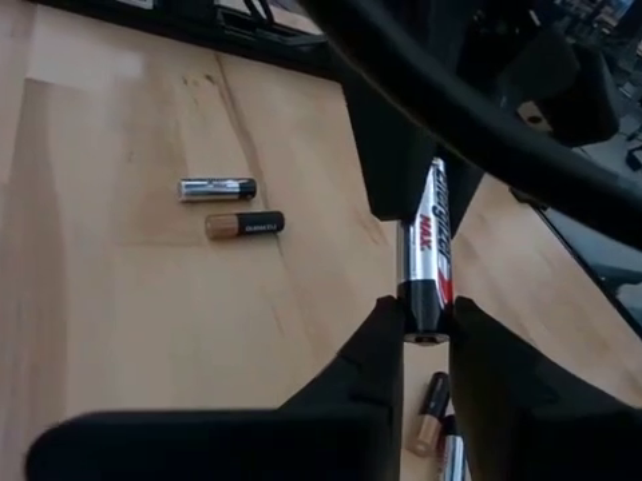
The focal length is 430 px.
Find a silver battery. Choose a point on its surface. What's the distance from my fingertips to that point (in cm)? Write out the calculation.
Where the fingertips would meet: pixel (422, 320), depth: about 11.0 cm
Silver battery: pixel (197, 189), depth: about 27.1 cm
Forward = object depth - fingertip depth = 27.1 - 11.0 = 16.1 cm
Right of the fingertips: about -12.7 cm
Down from the fingertips: about -5.4 cm
Straight-line distance = sqrt(forward^2 + right^2 + down^2) = sqrt(16.1^2 + (-12.7)^2 + (-5.4)^2) = 21.2 cm
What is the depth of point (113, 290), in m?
0.212
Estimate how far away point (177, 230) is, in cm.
25.6
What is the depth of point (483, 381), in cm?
7.5
